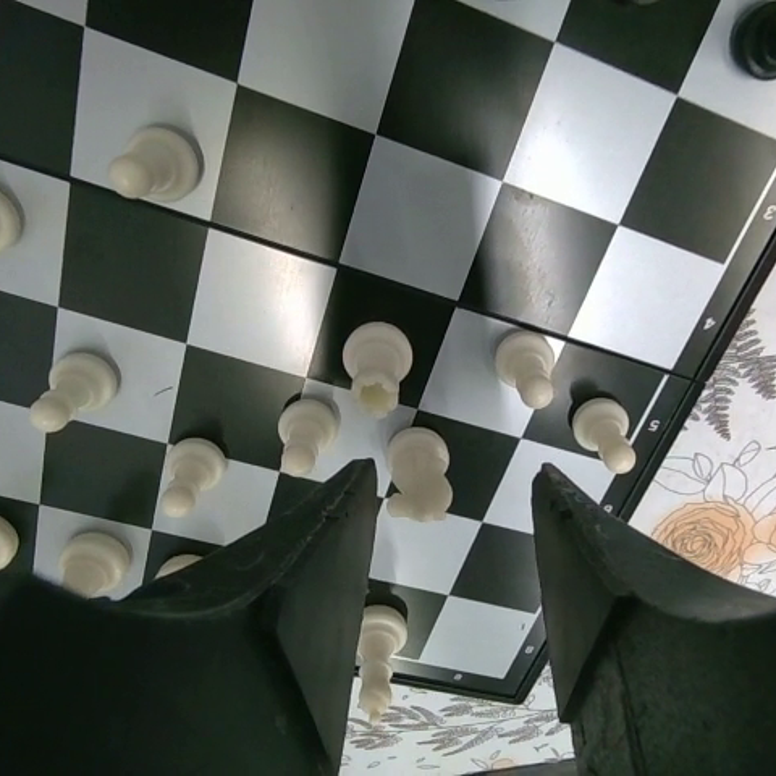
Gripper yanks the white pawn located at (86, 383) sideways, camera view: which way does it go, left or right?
right
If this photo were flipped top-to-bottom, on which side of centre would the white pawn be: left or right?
left
